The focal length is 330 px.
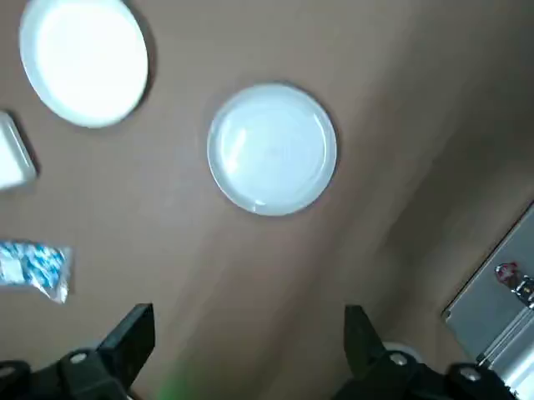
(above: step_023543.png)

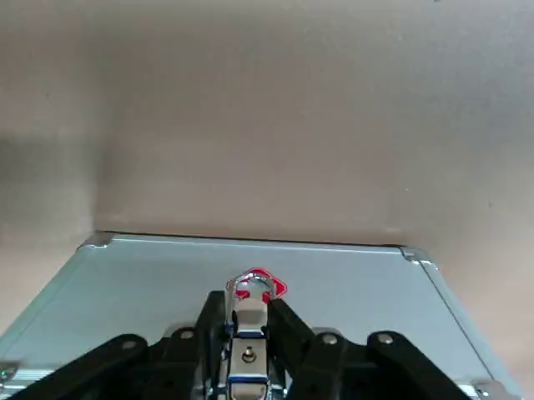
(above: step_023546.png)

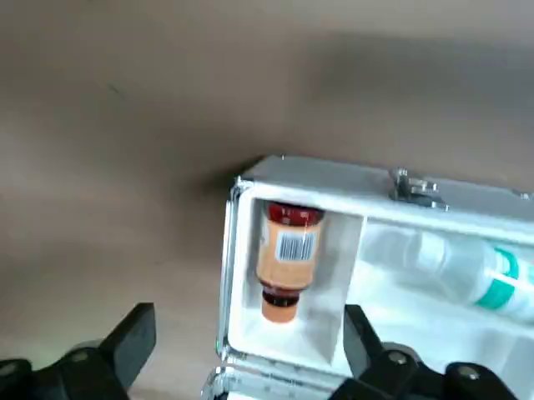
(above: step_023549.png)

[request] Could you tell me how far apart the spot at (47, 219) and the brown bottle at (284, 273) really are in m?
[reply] 0.346
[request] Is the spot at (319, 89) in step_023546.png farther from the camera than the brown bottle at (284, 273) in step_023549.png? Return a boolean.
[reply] false
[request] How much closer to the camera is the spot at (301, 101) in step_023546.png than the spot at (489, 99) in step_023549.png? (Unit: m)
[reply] 0.087
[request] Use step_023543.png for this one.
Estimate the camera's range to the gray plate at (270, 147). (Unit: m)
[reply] 0.472
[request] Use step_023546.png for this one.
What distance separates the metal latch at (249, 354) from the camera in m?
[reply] 0.138
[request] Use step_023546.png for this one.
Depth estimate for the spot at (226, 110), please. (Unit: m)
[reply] 0.196
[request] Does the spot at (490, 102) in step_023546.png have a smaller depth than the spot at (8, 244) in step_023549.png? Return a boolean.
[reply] true
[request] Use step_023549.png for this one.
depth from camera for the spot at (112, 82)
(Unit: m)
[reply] 0.340
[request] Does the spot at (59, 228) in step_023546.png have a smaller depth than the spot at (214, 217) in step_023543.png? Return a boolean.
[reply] true
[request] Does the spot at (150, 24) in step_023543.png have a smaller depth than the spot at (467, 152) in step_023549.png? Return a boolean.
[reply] false
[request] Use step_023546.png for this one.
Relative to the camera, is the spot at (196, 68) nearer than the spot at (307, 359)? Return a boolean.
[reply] false
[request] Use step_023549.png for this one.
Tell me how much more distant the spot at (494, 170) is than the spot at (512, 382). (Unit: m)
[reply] 0.048
